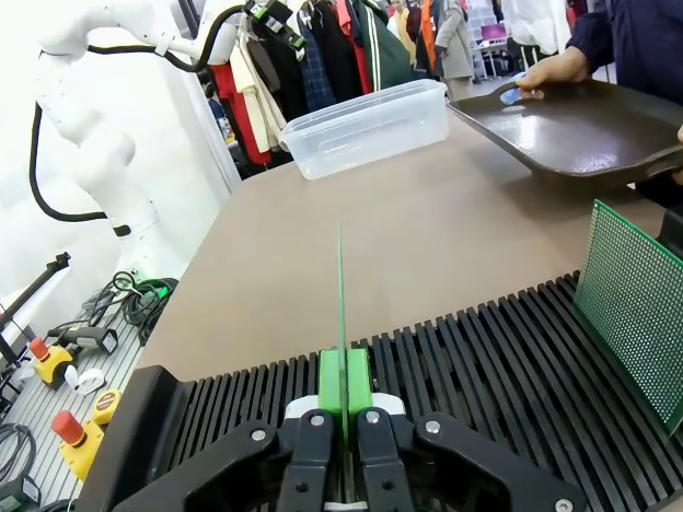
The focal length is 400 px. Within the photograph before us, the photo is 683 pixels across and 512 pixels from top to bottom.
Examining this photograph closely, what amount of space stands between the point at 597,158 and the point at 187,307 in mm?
498

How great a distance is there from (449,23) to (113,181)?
290.7 cm

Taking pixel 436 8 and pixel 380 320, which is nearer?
pixel 380 320

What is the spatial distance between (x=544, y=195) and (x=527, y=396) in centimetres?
29.0

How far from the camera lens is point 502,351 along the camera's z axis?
0.730ft

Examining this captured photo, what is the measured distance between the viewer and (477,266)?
331 mm

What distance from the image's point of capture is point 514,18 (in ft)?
6.29

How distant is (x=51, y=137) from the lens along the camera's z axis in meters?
1.64

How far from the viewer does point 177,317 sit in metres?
0.43

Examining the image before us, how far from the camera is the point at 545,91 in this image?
1.889 feet

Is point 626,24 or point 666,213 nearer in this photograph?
point 666,213

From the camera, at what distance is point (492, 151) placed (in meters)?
0.58

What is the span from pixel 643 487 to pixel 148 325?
0.79m

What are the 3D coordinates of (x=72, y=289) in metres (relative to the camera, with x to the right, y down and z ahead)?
(-1.604, 0.193, 1.968)

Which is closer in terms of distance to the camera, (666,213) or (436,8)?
(666,213)

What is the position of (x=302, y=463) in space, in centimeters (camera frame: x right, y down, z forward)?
(-0.9, 5.1, 8.7)

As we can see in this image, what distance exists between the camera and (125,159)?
79.9cm

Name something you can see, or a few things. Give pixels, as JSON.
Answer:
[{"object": "held PCB", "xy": [340, 299]}]
